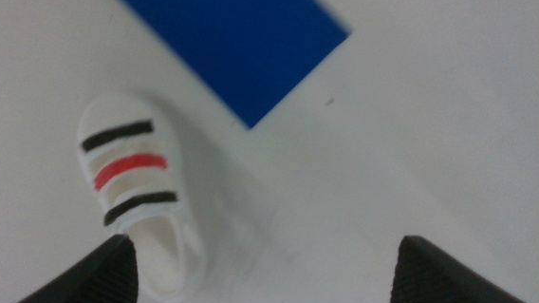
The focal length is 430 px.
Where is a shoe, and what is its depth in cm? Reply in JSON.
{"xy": [135, 198], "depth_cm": 21.7}
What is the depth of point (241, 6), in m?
0.277
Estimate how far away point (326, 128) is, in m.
0.283
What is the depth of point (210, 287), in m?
0.272
